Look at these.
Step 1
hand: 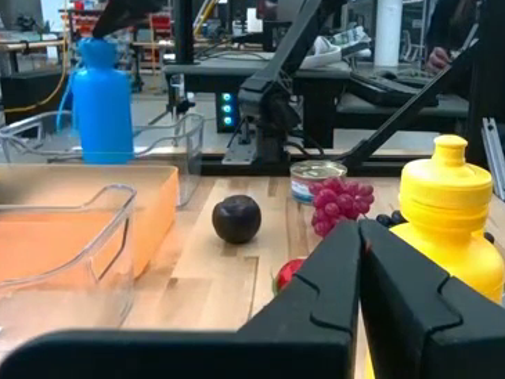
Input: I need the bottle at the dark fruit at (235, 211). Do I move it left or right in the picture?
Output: right
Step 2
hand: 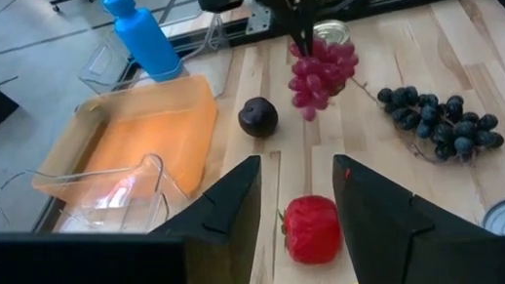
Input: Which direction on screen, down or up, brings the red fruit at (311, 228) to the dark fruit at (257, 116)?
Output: up
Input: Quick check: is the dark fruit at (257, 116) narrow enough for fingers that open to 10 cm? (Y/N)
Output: Y
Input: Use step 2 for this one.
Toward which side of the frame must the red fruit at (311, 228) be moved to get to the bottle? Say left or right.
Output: left
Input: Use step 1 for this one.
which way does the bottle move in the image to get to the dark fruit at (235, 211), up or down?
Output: down
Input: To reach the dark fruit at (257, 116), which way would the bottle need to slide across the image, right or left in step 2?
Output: right
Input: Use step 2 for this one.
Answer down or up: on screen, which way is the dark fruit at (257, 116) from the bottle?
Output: down
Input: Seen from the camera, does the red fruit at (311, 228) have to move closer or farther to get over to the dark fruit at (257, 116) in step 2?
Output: farther
